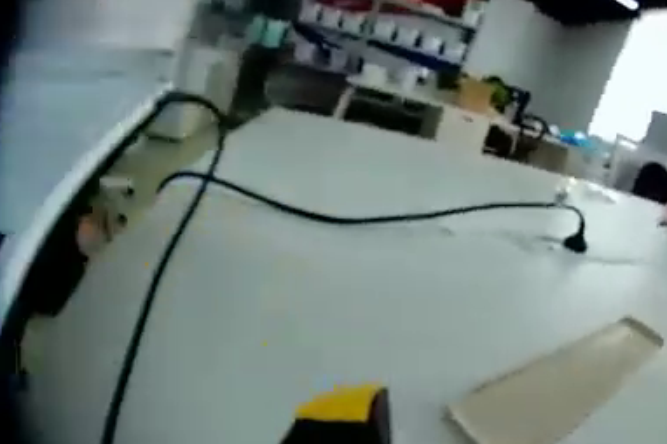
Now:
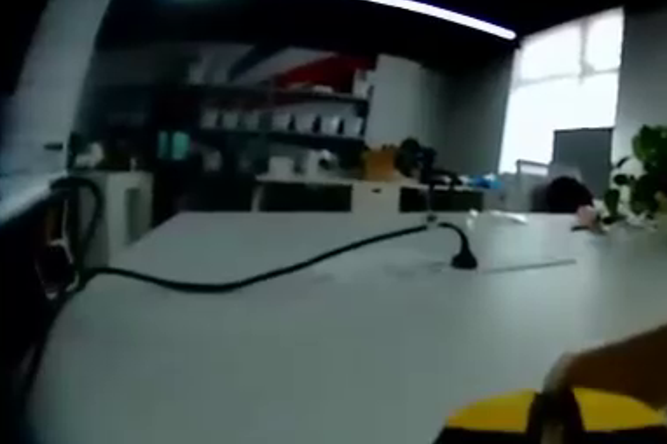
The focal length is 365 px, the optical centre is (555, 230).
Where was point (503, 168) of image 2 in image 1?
[594, 130]
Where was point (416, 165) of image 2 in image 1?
[510, 104]
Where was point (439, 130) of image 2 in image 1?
[538, 75]
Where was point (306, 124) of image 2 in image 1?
[408, 39]
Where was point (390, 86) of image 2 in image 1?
[499, 21]
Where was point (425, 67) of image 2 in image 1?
[539, 10]
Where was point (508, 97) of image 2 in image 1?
[616, 62]
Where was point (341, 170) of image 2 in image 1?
[436, 91]
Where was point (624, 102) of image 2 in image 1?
out of view
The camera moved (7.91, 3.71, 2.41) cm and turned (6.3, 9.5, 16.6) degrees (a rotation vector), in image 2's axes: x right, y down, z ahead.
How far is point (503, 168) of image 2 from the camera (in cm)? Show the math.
In image 1: (594, 130)
Lens distortion: small
Corrected for the turn = (594, 130) rotated by (-6.3, -9.5, -16.6) degrees = (510, 173)
Parallax in x = 510 - 503 = 7 px, too small to triangulate
Depth by eye ≈ 445.1 cm
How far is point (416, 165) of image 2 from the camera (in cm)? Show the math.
In image 1: (510, 104)
Lens distortion: too large to triangulate
Depth by eye ≈ 295.8 cm
